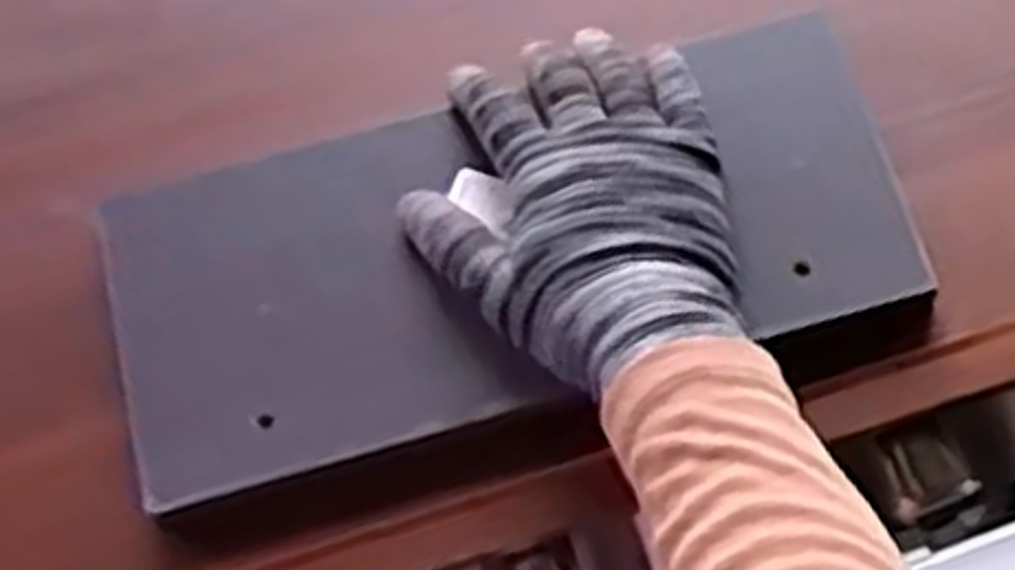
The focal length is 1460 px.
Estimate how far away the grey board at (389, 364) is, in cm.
60.3
